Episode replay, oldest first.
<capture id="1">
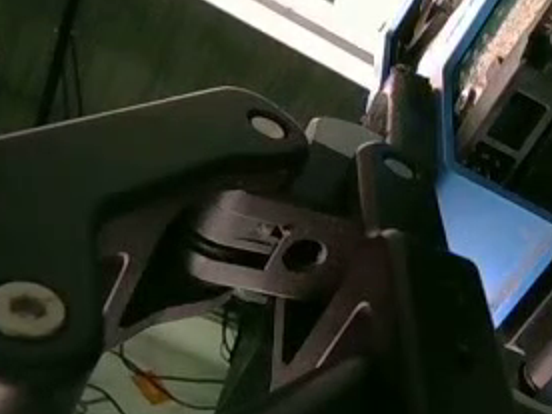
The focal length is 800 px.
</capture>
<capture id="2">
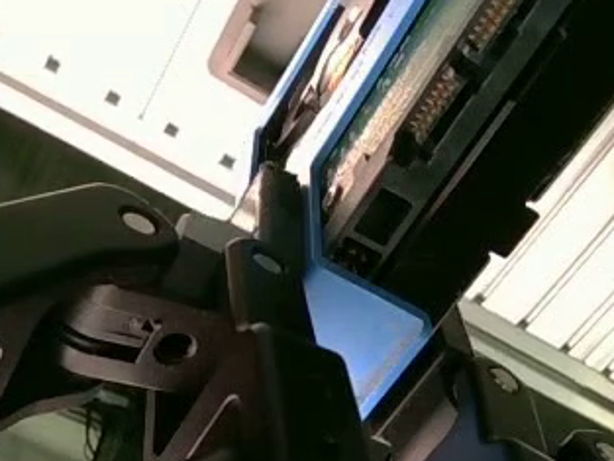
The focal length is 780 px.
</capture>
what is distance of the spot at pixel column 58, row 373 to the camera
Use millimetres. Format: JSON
{"answer_mm": 106}
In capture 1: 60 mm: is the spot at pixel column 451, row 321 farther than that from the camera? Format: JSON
{"answer": true}
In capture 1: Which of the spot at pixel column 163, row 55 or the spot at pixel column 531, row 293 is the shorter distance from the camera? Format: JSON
{"answer": "spot at pixel column 531, row 293"}
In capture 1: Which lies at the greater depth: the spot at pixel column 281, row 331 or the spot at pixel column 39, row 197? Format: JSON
{"answer": "spot at pixel column 281, row 331"}
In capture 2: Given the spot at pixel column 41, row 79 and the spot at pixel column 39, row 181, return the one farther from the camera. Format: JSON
{"answer": "spot at pixel column 39, row 181"}
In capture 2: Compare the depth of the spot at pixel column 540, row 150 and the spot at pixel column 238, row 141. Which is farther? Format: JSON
{"answer": "spot at pixel column 238, row 141"}
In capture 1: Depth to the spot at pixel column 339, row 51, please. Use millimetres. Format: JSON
{"answer_mm": 490}
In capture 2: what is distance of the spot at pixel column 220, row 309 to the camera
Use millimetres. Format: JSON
{"answer_mm": 114}
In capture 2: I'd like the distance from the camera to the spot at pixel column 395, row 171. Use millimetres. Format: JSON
{"answer_mm": 132}
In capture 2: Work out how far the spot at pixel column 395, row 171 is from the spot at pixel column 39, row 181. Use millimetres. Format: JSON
{"answer_mm": 1344}
